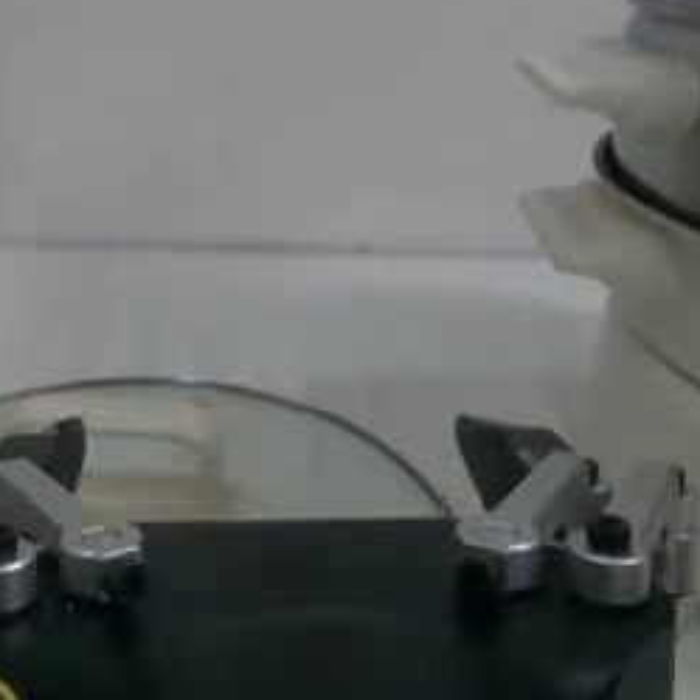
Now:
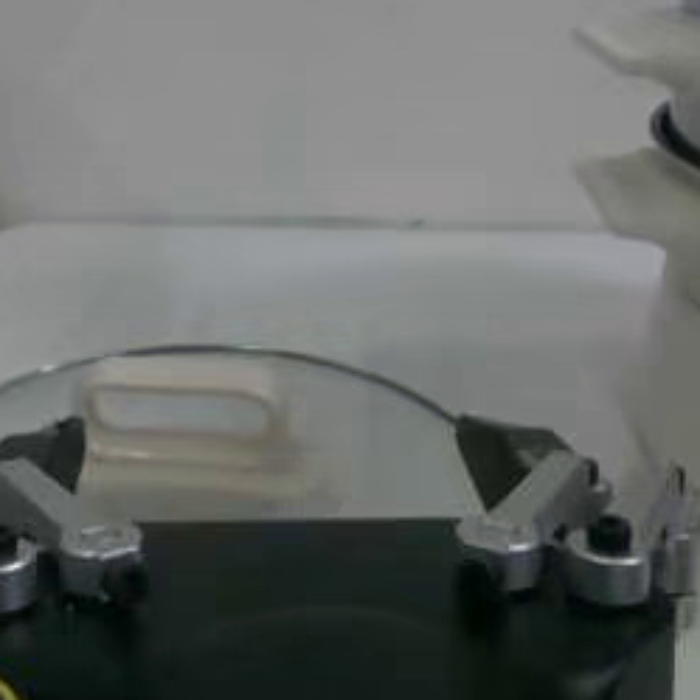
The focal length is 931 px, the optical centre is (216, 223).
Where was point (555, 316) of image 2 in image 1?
[501, 345]
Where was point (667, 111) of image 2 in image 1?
[610, 142]
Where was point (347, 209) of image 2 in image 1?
[293, 235]
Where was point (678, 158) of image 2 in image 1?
[620, 191]
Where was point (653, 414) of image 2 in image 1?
[597, 451]
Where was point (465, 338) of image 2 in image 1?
[410, 369]
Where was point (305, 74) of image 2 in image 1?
[250, 98]
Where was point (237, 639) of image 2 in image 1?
on the gripper
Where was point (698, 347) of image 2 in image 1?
[641, 384]
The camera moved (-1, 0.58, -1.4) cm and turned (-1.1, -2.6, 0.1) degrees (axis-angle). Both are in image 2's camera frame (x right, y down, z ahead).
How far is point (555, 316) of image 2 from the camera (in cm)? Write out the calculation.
Match in image 1: (501, 345)
Lens distortion: small
Corrected for the turn = (501, 345) rotated by (1.1, 2.6, -0.1) degrees = (547, 328)
Disparity in y = 328 - 316 = 12 px
Pixels from centre = 328 - 223 = 105 px
Depth = (focal length * move down - pixels from centre * move ahead) / disparity = (931 * 0.58 - 105 * (-1.4)) / 12 = (539.98 - (-147)) / 12 = 686.98 / 12 = 57.2 cm
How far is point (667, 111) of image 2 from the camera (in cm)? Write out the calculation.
Match in image 1: (610, 142)
Lens distortion: small
Corrected for the turn = (610, 142) rotated by (1.1, 2.6, -0.1) degrees = (661, 121)
Disparity in y = 121 - 111 = 10 px
Pixels from centre = 121 - 223 = -102 px
Depth = (focal length * move down - pixels from centre * move ahead) / disparity = (931 * 0.58 - (-102) * (-1.4)) / 10 = (539.98 - 142.8) / 10 = 397.18 / 10 = 39.7 cm
